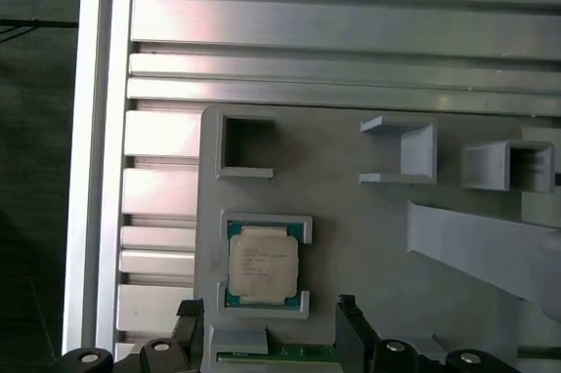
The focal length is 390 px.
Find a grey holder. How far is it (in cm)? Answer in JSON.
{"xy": [523, 163], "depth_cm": 23.4}
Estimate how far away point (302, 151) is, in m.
0.26
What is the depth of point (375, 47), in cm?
26.7
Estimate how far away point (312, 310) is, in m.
0.25
